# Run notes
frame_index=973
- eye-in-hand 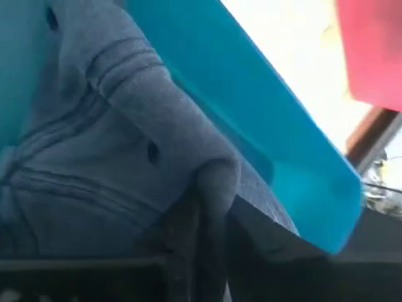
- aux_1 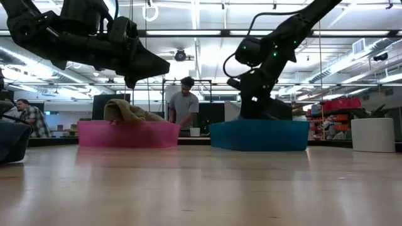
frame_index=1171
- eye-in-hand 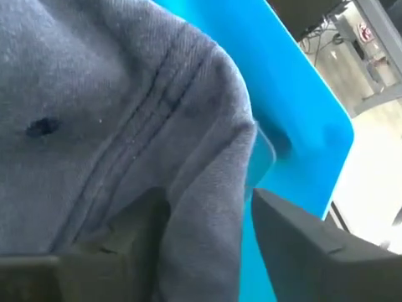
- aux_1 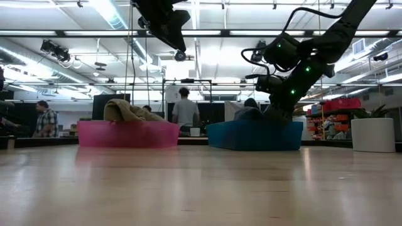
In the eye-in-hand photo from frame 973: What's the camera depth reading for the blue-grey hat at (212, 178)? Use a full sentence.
The distance between the lens and the blue-grey hat at (212, 178) is 9.1cm.

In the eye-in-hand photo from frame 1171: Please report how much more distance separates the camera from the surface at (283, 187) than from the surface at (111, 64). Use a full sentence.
Relative to the surface at (111, 64), the surface at (283, 187) is further back by 9.3cm.

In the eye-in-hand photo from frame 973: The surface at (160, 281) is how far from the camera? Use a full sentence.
Looking through the camera, the surface at (160, 281) is about 3.6cm away.

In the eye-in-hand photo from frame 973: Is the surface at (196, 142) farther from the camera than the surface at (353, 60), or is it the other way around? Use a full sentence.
Between the surface at (196, 142) and the surface at (353, 60), the greater distance from the camera belongs to the surface at (353, 60).

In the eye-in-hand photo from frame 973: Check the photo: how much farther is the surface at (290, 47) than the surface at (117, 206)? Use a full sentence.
Seen from the camera, the surface at (290, 47) lies further off than the surface at (117, 206) by about 10.6cm.

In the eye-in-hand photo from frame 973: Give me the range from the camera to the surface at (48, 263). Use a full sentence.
Seen from the camera, the surface at (48, 263) lies at a depth of 3.4cm.

